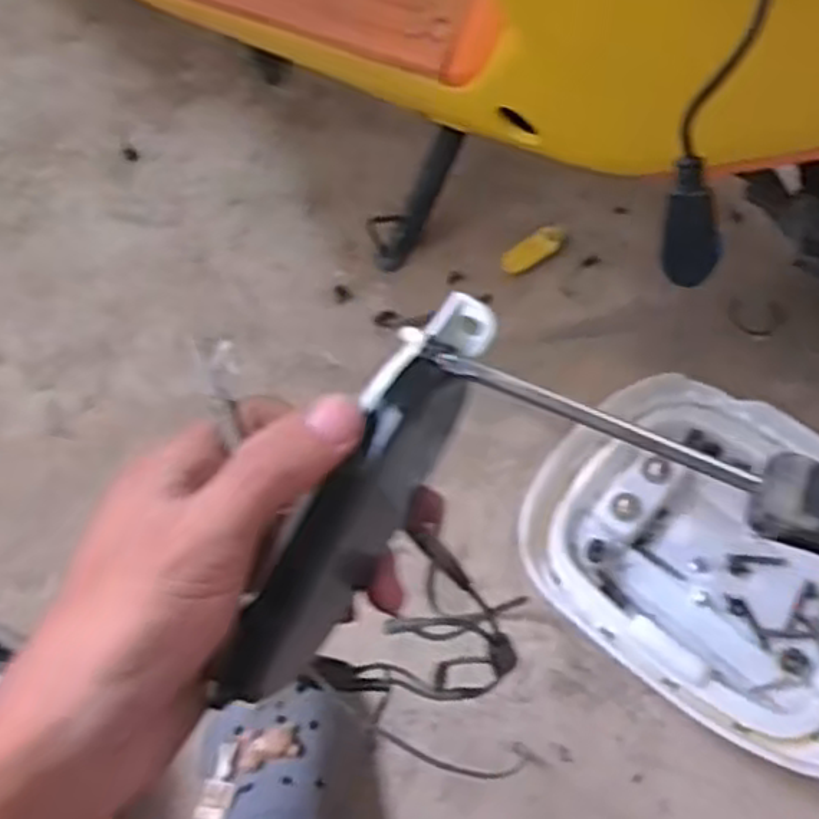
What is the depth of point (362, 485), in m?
0.286
